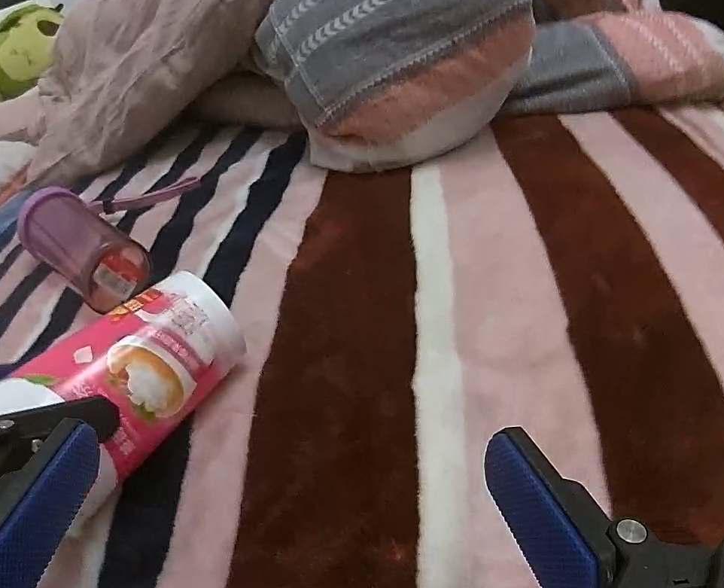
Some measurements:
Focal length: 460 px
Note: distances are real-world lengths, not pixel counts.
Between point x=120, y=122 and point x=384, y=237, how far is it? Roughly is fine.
37 centimeters
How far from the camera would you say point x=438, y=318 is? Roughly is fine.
24 centimeters
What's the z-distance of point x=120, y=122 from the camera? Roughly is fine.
46 centimeters
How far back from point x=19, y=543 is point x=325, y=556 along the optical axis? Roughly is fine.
10 centimeters
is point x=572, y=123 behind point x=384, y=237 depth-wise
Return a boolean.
true
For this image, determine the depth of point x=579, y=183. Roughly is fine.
31 centimeters
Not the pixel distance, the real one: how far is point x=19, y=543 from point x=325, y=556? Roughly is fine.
12 centimeters
